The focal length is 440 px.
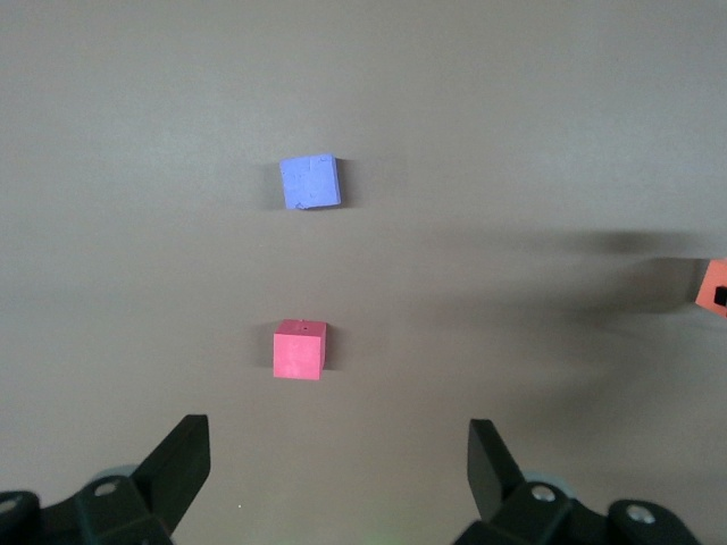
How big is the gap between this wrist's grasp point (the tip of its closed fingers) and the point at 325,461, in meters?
0.534

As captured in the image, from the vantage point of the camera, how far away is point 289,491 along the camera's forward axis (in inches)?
26.11

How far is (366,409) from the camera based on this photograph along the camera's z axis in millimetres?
634

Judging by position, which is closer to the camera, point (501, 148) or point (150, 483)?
point (150, 483)

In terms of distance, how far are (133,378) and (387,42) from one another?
574 mm

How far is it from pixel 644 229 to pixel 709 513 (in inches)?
17.63

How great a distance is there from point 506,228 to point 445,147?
13.3 cm

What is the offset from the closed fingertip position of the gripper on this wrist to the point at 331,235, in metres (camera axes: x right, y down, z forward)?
(-0.037, -0.118, 0.422)

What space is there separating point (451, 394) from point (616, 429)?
9.72 inches

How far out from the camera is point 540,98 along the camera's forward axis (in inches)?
21.54

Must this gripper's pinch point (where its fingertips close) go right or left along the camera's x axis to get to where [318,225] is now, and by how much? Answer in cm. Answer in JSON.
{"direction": "left", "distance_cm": 5.4}

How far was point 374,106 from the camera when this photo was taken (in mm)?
552

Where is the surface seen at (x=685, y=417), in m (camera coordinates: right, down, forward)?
(0.458, 0.201, 0.627)

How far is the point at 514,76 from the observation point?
21.36 inches

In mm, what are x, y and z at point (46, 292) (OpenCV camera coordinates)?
(-447, 21, 607)

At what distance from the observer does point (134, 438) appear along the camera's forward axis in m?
0.650

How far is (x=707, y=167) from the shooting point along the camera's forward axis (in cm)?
56.0

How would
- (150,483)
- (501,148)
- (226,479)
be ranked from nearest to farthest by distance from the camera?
(150,483), (501,148), (226,479)

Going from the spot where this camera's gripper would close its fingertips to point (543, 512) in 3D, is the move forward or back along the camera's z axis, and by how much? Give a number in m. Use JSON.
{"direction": "back", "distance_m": 0.066}

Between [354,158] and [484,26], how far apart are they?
0.730 feet

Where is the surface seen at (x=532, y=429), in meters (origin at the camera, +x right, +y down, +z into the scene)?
(0.239, 0.221, 0.635)

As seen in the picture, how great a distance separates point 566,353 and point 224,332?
0.479 m

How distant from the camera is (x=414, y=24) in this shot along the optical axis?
0.533 metres

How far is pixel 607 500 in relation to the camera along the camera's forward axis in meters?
0.655

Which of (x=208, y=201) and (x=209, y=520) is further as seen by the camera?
(x=209, y=520)

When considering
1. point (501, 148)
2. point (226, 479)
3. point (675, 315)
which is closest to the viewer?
point (501, 148)
